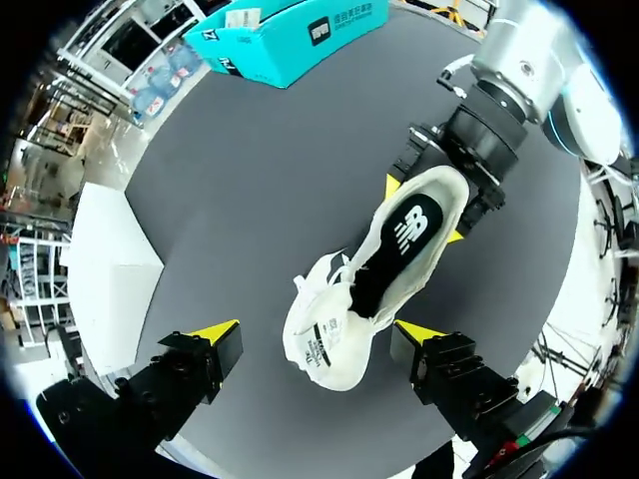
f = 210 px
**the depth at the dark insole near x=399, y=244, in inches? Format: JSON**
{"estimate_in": 9.3}

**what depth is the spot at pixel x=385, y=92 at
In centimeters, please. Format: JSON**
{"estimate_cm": 28.5}

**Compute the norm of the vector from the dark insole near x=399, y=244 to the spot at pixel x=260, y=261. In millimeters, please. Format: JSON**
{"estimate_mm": 195}

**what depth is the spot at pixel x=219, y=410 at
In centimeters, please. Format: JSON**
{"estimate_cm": 30.2}

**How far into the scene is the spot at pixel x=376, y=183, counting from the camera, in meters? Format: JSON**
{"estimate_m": 0.280}

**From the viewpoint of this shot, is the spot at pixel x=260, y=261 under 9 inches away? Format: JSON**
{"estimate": false}

